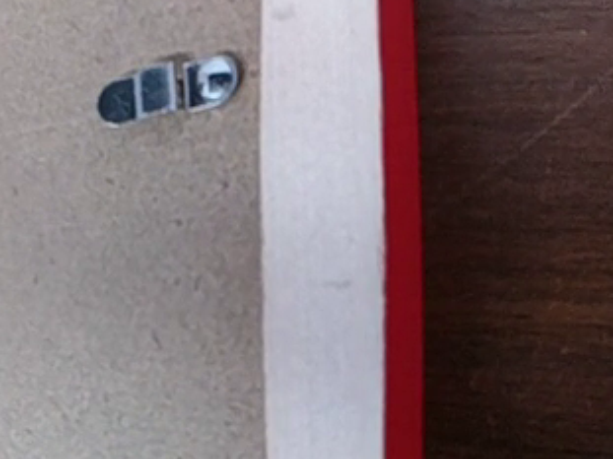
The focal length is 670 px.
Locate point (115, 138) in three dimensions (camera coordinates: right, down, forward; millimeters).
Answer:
(-33, -16, 114)

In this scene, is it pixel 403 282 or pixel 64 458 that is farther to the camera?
pixel 64 458

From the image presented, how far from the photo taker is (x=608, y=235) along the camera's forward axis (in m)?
0.087

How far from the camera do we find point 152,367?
0.108 m

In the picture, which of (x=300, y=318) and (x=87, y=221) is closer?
(x=300, y=318)

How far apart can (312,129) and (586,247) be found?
4.1 cm

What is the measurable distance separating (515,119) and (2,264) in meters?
0.096

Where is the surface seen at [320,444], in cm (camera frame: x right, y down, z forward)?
(0.2, 2.5, 7.7)

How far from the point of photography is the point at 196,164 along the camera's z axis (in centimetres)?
10.7

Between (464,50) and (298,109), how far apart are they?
0.029 metres

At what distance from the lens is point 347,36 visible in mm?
86

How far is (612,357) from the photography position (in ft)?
0.280

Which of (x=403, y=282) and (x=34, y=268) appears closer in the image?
(x=403, y=282)

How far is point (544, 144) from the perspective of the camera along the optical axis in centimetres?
9.1

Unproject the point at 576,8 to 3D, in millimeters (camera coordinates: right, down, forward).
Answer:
(39, -33, 90)

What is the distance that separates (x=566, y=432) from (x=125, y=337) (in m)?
0.072

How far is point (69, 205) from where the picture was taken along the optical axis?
0.116m

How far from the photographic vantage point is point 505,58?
9.4 centimetres

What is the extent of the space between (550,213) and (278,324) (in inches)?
1.62

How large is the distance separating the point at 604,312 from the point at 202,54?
0.074 meters

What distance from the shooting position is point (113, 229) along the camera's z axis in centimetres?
11.2
